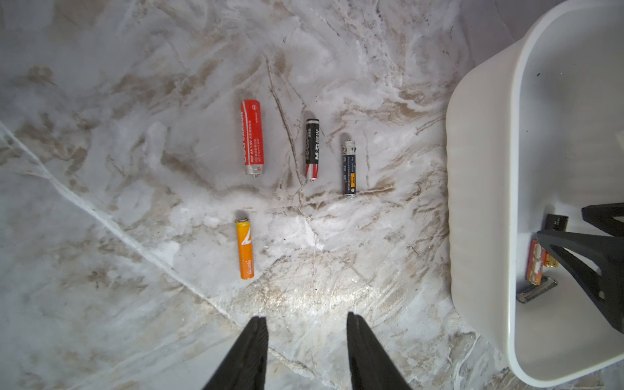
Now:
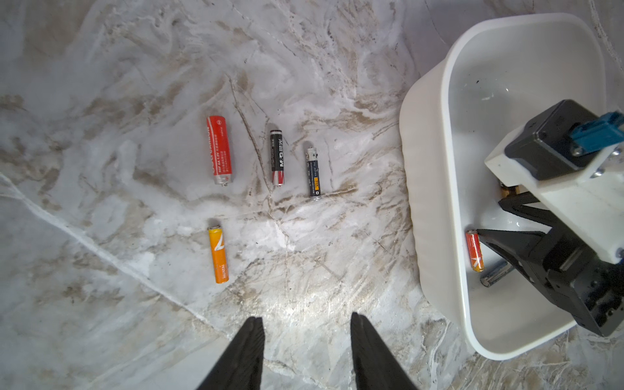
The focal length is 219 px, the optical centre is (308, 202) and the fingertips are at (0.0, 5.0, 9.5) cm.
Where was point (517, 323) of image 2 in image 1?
[563, 345]
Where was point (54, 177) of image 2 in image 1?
[82, 157]
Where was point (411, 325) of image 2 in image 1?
[438, 335]
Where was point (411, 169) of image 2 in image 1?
[454, 170]
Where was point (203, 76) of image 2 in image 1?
[239, 55]
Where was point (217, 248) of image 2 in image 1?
[244, 242]
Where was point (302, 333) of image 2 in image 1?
[325, 336]
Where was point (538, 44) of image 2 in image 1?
out of view
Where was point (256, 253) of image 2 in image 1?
[283, 249]
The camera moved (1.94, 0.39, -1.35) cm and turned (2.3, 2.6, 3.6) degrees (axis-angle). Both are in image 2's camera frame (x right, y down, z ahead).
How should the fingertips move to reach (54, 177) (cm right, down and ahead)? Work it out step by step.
Match in image 1: (82, 157)
Lens distortion: small
Without the rotation = (82, 157) rotated by (-2.3, -2.6, -3.6) degrees = (60, 179)
Shift in x = 60 - 54 = 6 px, too small to triangulate
Depth ≈ 15.3 cm
Right of the camera = (x - centre x) * depth / focal length = (54 - 308) * 15.3 / 219 = -17.7 cm
Down from the camera = (y - centre y) * depth / focal length = (177 - 202) * 15.3 / 219 = -1.7 cm
Offset = (right, down, depth) - fingertips = (-17.7, -1.7, 15.3) - (0.0, 5.0, 9.5) = (-17.7, -6.7, 5.8) cm
Between the fingers? no
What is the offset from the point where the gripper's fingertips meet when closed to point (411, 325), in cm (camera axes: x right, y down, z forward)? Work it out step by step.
Match in image 1: (438, 335)
Lens distortion: small
Without the rotation = (438, 335) rotated by (-2.3, -2.6, -3.6) degrees = (436, 335)
Shift in x = 436 - 411 = 25 px
Pixels from centre = 436 - 308 = 128 px
Depth = (focal length * move right - pixels from centre * move ahead) / shift = (219 * 1.94 - 128 * (-1.35)) / 25 = (424.86 - (-172.8)) / 25 = 597.66 / 25 = 23.9 cm
Right of the camera ≈ 11.3 cm
Down from the camera ≈ 12.5 cm
Offset = (right, down, depth) - fingertips = (11.3, 12.5, 23.9) - (0.0, 5.0, 9.5) = (11.3, 7.5, 14.4) cm
Between the fingers? no
